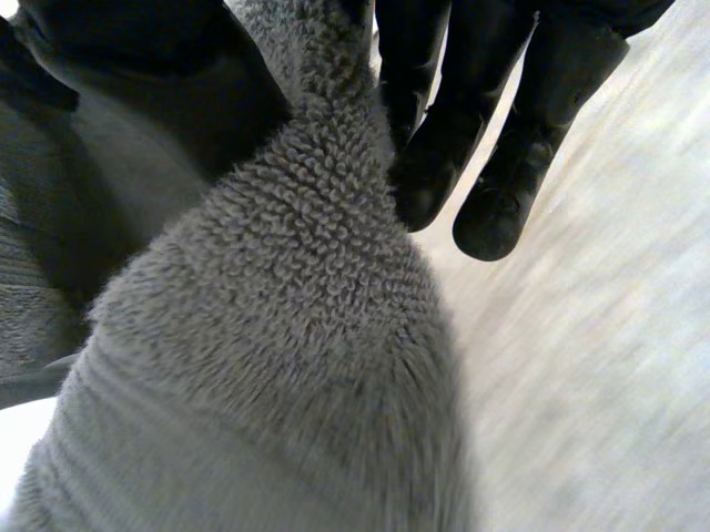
Estimate the distance between the camera and the point at column 660, row 476. I need it in mm. Reply in plain English. Somewhere near 441 millimeters.
Order the point at column 686, row 361 and the point at column 515, row 262 by distance to the camera: which is closest? Reply in plain English. That would be the point at column 686, row 361.
Estimate the real-world distance between the point at column 660, row 476 and the point at column 669, row 386. I need it in mm. Reply in plain English. Just about 94 millimeters.
